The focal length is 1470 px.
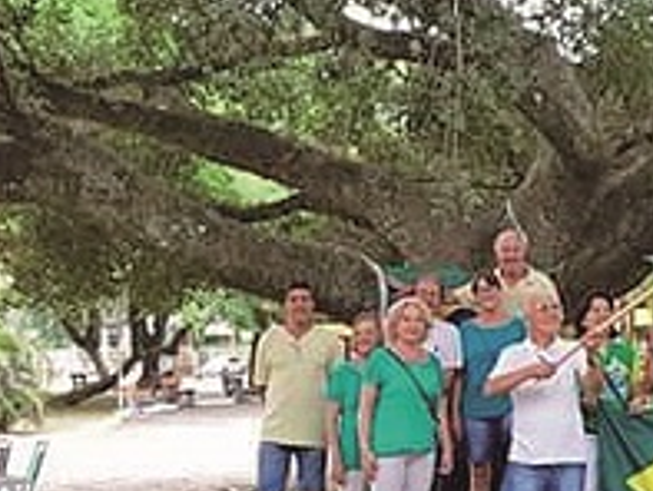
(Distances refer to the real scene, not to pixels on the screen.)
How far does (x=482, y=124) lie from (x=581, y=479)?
5.37 meters

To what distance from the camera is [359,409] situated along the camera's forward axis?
26.3 feet

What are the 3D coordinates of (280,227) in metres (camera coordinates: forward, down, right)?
(14.38, -0.17, -0.44)

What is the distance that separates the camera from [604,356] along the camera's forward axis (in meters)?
8.34

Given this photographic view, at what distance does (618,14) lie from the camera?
10.6 m

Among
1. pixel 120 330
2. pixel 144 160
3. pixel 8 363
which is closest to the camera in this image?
pixel 144 160

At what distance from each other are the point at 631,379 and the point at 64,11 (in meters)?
6.74

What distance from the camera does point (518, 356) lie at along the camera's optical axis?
764 centimetres

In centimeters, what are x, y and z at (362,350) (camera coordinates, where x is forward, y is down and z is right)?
(864, 61, 22)

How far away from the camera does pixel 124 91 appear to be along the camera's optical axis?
41.4 feet

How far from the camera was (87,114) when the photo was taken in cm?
1140

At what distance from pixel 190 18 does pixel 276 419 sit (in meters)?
2.44

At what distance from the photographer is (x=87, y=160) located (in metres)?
10.3

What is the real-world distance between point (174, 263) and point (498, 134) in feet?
11.0

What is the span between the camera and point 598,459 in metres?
8.17

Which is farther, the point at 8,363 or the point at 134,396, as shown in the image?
the point at 134,396

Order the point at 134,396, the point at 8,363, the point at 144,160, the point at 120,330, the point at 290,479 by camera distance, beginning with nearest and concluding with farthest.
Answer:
1. the point at 290,479
2. the point at 144,160
3. the point at 8,363
4. the point at 134,396
5. the point at 120,330

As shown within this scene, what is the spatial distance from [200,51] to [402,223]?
200cm

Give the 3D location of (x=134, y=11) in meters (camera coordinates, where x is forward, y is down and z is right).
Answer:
(11.70, -1.82, -1.49)

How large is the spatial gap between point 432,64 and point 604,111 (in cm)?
339

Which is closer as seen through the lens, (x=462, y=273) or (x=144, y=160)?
(x=462, y=273)

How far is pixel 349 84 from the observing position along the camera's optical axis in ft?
36.8
